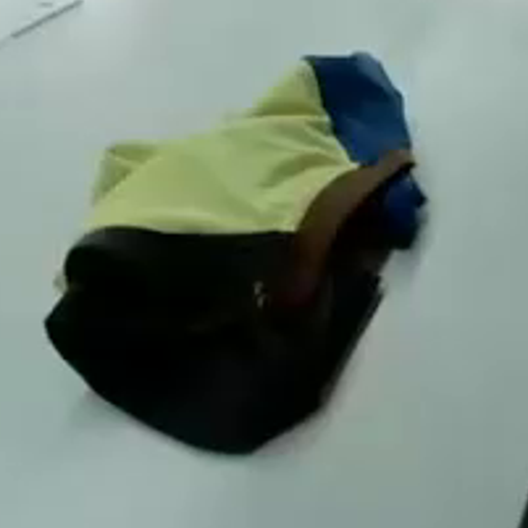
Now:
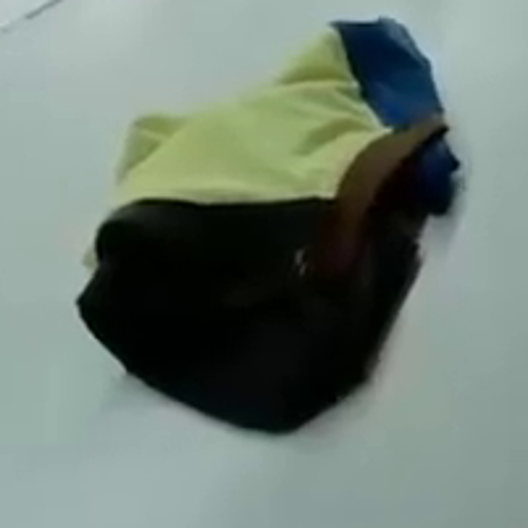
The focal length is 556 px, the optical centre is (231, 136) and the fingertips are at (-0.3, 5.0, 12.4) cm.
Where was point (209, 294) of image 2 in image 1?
[171, 320]
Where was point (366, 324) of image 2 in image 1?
[323, 354]
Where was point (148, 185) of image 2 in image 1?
[118, 211]
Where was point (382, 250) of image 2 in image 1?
[342, 283]
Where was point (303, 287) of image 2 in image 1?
[260, 318]
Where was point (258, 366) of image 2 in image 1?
[216, 392]
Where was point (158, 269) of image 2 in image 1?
[122, 295]
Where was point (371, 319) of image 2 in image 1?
[328, 349]
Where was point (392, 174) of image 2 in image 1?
[355, 209]
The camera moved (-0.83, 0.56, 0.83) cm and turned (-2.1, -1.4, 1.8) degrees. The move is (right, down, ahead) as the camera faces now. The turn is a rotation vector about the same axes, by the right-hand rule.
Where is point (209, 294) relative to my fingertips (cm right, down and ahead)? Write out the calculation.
Match in image 1: (171, 320)
Lens distortion: too large to triangulate
Depth ≈ 22.5 cm
Right of the camera ≈ -0.9 cm
Down from the camera ≈ 6.6 cm
From the fingertips = (right, down, depth) - fingertips = (-0.9, 6.6, 22.5) - (-0.3, 5.0, 12.4) = (-0.6, 1.6, 10.1) cm
Would closing now pinch that exact spot? no
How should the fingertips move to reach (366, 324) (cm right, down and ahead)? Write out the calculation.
Match in image 1: (323, 354)
Lens distortion: too large to triangulate
Depth ≈ 22.9 cm
Right of the camera ≈ 5.9 cm
Down from the camera ≈ 8.2 cm
From the fingertips = (right, down, depth) - fingertips = (5.9, 8.2, 22.9) - (-0.3, 5.0, 12.4) = (6.2, 3.2, 10.5) cm
Would closing now pinch that exact spot? no
